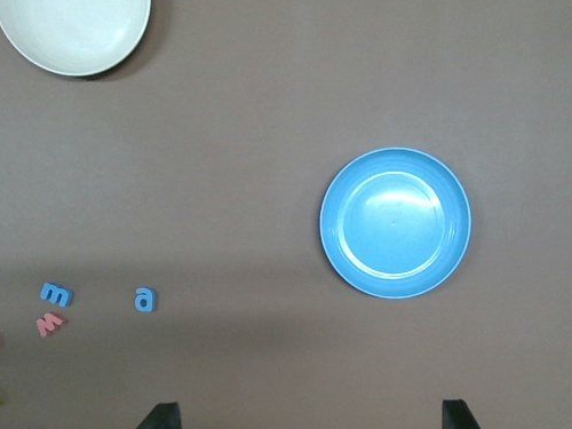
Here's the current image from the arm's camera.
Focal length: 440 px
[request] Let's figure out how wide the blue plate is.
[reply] Roughly 0.196 metres.
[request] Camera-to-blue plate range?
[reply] Estimated at 0.594 metres.
